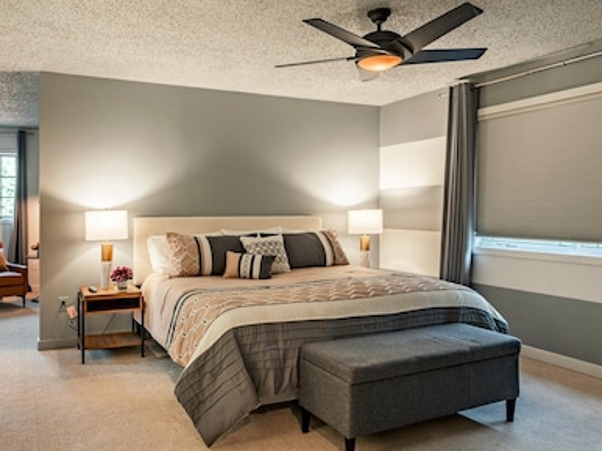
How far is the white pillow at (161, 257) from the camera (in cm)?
454.9
